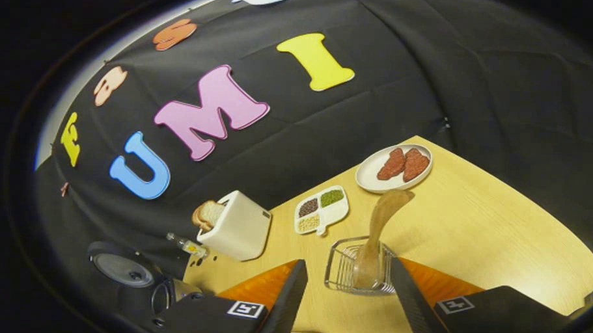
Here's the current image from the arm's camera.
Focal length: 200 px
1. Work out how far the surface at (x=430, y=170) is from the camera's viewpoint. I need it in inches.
Depth: 14.0 inches.
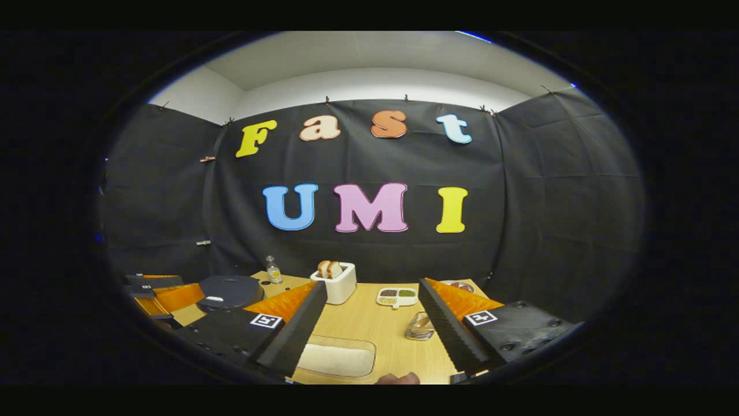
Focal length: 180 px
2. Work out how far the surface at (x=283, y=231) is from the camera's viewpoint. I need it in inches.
Depth: 34.0 inches.
